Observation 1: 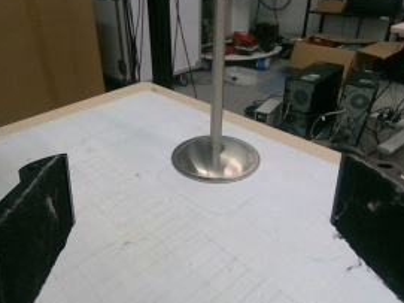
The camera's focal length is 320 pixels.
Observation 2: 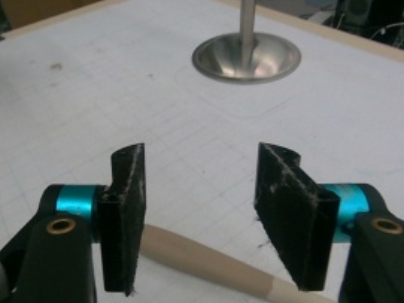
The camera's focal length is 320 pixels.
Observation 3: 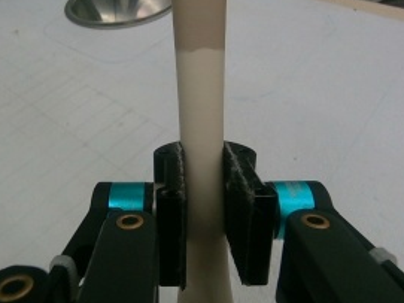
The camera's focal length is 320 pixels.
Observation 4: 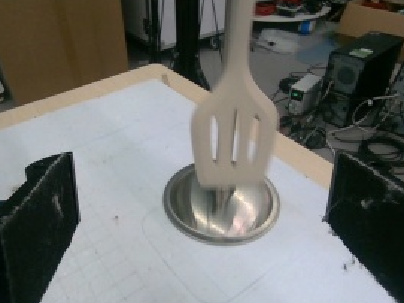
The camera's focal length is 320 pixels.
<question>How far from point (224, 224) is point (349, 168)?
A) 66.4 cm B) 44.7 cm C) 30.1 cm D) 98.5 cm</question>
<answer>C</answer>
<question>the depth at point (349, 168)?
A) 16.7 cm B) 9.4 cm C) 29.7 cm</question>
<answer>B</answer>
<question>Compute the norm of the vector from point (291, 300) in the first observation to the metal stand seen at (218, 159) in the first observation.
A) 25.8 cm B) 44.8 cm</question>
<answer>A</answer>
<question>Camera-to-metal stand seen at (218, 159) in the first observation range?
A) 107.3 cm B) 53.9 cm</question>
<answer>B</answer>
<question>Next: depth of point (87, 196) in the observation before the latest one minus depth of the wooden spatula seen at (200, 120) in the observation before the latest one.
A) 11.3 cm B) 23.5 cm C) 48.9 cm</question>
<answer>A</answer>
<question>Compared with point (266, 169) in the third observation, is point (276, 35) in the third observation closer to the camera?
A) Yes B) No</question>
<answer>B</answer>
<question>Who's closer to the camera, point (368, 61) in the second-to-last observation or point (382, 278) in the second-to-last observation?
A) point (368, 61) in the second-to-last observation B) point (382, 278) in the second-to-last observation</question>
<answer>B</answer>
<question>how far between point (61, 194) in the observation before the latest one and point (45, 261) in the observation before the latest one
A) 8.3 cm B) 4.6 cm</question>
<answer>B</answer>
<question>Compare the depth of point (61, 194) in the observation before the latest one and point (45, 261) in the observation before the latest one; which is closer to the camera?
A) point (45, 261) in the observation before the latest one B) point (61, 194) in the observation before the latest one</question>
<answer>A</answer>
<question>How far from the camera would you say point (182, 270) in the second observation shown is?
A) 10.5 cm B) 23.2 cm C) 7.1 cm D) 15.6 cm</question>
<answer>B</answer>
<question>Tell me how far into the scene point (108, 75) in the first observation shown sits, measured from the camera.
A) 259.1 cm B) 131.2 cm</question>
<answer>A</answer>
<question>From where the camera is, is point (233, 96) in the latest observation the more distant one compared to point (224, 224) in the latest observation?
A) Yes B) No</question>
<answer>B</answer>
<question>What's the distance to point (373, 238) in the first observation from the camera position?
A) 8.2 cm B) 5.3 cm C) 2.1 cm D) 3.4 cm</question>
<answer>A</answer>
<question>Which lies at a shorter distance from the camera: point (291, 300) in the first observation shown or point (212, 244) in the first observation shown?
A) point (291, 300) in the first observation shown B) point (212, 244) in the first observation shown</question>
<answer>A</answer>
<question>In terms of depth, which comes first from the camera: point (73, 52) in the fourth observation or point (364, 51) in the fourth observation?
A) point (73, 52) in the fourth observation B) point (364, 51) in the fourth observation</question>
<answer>B</answer>
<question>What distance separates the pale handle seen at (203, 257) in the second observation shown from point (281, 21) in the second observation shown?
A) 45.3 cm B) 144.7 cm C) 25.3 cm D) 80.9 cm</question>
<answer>A</answer>
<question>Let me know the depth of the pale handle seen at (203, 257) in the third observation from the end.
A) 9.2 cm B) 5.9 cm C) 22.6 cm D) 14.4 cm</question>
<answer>C</answer>
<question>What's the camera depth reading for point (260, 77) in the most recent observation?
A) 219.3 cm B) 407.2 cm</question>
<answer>A</answer>
